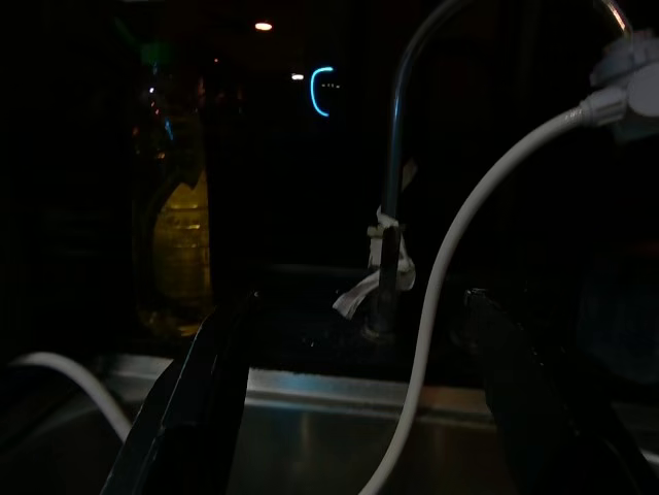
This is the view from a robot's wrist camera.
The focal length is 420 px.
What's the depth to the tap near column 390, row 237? Close to 355 mm.
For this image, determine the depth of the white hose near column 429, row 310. It's 342 mm away.
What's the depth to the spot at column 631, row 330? It's roughly 361 mm from the lens.
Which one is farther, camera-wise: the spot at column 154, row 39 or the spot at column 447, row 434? The spot at column 154, row 39 is deeper.
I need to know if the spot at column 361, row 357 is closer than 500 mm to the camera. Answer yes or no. Yes
